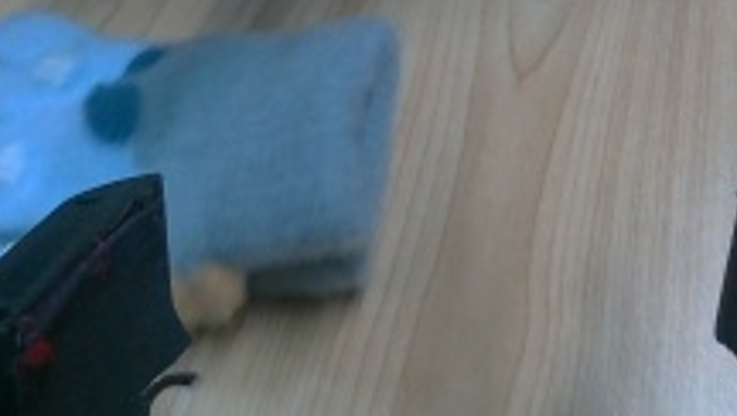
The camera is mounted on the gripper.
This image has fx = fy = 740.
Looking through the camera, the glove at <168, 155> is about 0.167 m away.
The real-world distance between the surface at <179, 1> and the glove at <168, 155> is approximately 0.081 m.
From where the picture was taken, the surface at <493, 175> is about 0.174 m away.
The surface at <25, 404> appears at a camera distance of 0.067 m.
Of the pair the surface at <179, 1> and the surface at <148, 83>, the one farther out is the surface at <179, 1>.
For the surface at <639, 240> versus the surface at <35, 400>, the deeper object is the surface at <639, 240>.
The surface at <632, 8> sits 0.199 m from the camera.
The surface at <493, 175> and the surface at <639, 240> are 0.036 m apart.
